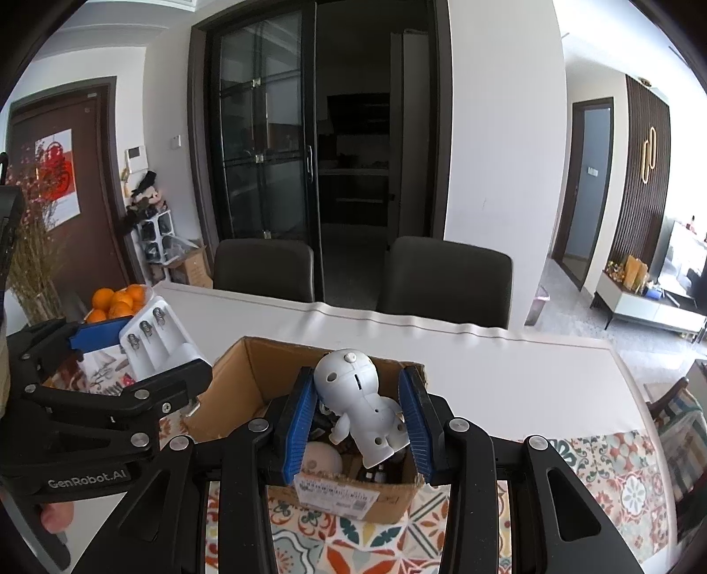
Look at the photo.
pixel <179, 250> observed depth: 160.2 cm
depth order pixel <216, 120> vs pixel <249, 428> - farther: pixel <216, 120>
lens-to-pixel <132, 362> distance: 12.9 cm
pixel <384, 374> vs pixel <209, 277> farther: pixel <209, 277>
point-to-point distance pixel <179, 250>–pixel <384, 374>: 188.3 cm
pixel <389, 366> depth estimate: 30.4 cm
